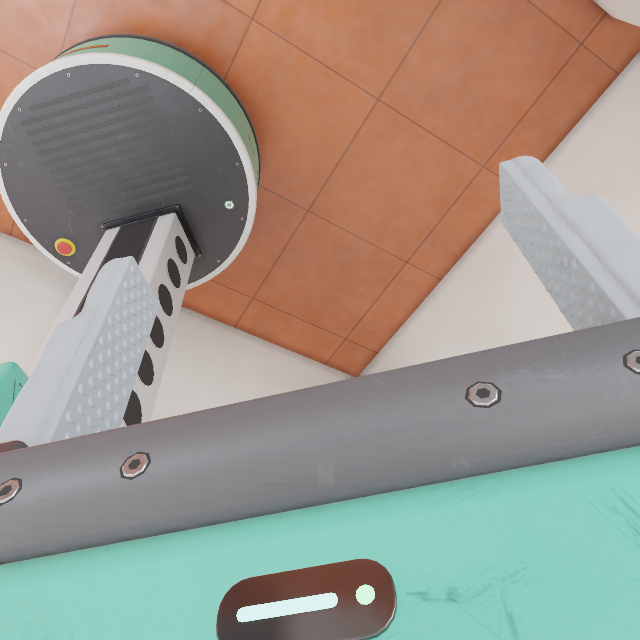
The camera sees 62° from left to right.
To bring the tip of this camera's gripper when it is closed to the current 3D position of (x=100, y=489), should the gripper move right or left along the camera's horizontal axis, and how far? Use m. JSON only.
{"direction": "left", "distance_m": 0.030}

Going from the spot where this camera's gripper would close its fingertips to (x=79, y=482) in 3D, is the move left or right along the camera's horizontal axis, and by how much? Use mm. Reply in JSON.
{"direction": "left", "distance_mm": 34}

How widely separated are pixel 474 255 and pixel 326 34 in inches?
29.46

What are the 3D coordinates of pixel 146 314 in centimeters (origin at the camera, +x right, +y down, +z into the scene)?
(-5.3, -0.2, 16.2)

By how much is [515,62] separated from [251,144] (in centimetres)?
69.2

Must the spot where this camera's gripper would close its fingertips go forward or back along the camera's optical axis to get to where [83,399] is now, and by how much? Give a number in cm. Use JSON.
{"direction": "back", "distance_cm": 4.2}

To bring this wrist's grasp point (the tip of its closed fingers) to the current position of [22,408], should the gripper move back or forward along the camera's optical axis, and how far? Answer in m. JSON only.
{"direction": "back", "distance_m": 0.047}

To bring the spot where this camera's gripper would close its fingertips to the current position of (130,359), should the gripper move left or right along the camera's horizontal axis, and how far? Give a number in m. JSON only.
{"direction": "left", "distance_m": 0.051}

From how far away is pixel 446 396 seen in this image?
7.3 cm

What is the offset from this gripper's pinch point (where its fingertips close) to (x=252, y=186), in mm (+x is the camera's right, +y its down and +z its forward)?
(-153, -279, 1050)

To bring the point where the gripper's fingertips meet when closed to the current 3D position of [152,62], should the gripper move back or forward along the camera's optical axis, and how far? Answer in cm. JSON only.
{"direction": "forward", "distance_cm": 89.5}

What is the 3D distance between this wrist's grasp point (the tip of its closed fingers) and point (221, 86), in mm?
1196

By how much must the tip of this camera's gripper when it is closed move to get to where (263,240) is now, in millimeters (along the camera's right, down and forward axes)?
(-169, -215, 1443)

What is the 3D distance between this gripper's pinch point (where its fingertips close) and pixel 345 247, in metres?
1.486

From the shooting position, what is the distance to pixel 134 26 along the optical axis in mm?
1241

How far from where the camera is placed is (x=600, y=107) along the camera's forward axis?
137.1 cm

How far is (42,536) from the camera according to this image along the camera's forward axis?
72 millimetres

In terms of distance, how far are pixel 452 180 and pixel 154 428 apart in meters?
1.543

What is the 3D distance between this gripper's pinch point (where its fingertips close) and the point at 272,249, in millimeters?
1483

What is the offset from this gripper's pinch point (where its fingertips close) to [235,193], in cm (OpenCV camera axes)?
(-19.3, -26.5, 105.8)
